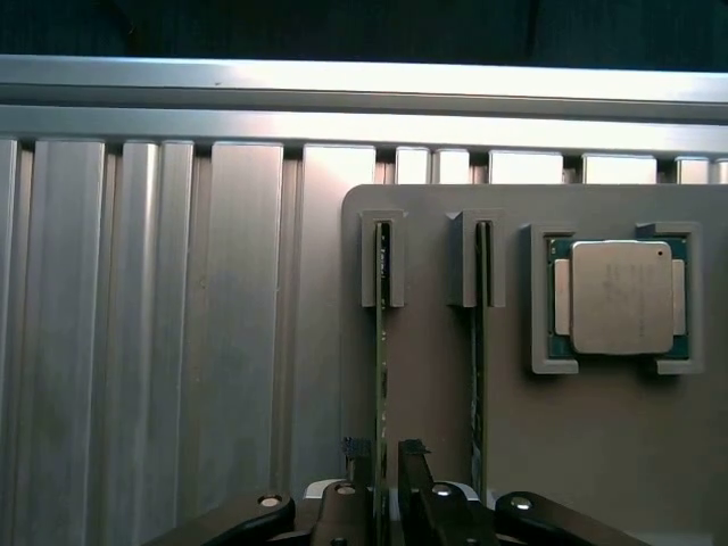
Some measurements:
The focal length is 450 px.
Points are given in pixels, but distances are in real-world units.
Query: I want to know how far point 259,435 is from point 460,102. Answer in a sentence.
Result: The distance of point 259,435 from point 460,102 is about 6.6 inches.
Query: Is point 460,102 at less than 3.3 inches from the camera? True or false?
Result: False.
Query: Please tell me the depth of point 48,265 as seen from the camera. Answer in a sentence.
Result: From the viewpoint of this photo, point 48,265 is 7.7 inches away.
